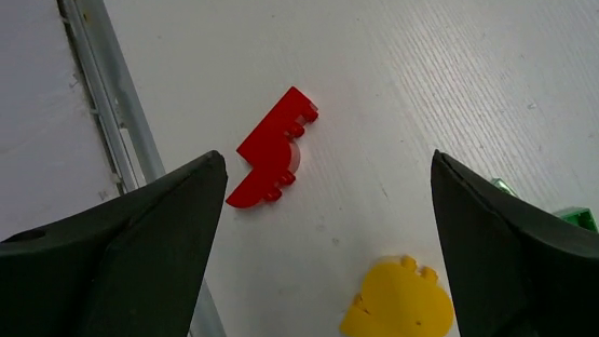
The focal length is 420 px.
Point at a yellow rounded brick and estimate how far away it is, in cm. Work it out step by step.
Location: (396, 320)
Endpoints: (360, 289), (445, 333)
Size in pixels = sqrt((445 - 360)**2 + (333 - 289)**2) = 96 px
True size ~ 6.1 cm
Distance = focal length * true size / size in pixels = 420 * 6.1 / 96 = 26.7 cm
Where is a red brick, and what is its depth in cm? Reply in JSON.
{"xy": [273, 163], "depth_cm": 30.7}
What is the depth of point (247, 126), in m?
0.344
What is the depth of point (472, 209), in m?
0.103
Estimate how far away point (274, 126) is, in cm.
31.0
